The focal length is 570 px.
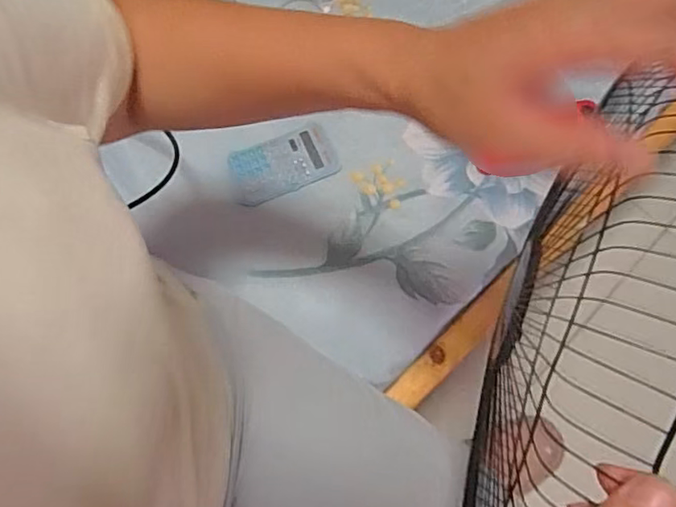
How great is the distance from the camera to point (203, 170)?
65.0 cm

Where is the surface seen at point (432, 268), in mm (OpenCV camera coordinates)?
(101, 12, 655)

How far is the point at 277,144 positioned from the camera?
2.182 ft

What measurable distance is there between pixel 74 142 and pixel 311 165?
1.490ft

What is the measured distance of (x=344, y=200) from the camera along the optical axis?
26.26 inches

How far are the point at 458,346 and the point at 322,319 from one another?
152 millimetres

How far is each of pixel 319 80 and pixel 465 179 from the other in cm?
43.1

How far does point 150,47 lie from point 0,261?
15.9 cm

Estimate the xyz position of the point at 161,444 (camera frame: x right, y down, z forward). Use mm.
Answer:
(-91, 94, 299)

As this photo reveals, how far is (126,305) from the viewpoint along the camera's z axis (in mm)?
252

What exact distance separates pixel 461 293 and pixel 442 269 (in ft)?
0.105

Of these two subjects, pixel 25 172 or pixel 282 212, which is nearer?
pixel 25 172

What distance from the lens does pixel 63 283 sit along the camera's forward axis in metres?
0.223

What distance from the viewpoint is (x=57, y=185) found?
214mm

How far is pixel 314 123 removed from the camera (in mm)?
675

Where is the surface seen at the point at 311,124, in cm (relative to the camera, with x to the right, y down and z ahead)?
(-3.4, -15.8, 67.4)

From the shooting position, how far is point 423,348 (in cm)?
64.6

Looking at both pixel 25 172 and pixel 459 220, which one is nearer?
pixel 25 172

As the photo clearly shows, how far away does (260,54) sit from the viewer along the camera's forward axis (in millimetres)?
286

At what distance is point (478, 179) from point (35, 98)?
53.8 centimetres
